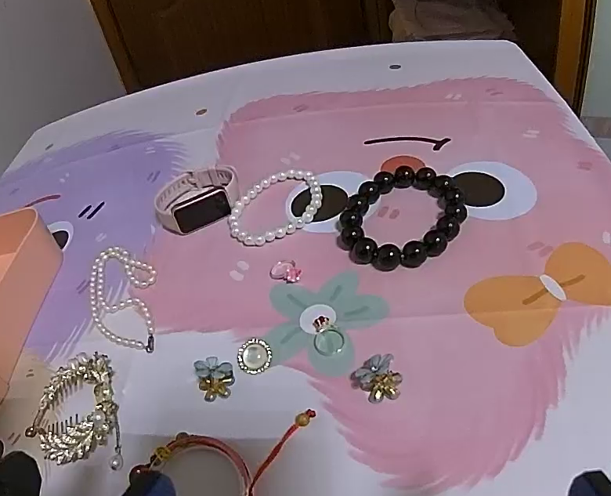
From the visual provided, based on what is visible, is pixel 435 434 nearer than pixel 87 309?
Yes

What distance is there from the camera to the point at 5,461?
12.4cm

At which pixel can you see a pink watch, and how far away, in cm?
(197,200), 34.1 cm

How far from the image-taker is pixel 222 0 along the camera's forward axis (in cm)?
139.3

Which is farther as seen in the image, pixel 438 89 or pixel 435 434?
pixel 438 89

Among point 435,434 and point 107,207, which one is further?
point 107,207

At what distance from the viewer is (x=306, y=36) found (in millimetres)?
1472

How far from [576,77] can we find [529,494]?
0.921 metres

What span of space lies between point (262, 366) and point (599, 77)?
3.102 ft

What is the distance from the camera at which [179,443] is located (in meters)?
0.229

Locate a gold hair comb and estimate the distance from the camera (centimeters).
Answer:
[76, 411], 26.1 centimeters

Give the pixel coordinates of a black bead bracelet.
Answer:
(403, 219)

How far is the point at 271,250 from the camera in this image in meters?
0.321

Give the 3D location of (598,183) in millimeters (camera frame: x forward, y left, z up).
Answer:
(314, -218, 58)

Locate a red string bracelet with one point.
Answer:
(209, 486)

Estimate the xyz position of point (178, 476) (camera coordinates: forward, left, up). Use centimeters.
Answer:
(21.9, 6.8, -11.3)

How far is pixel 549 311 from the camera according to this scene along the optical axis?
0.243 metres

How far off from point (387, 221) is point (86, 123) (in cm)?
45.8

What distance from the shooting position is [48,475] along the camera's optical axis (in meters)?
0.233

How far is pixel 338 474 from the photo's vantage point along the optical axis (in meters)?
0.204

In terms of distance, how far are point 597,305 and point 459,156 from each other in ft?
0.548
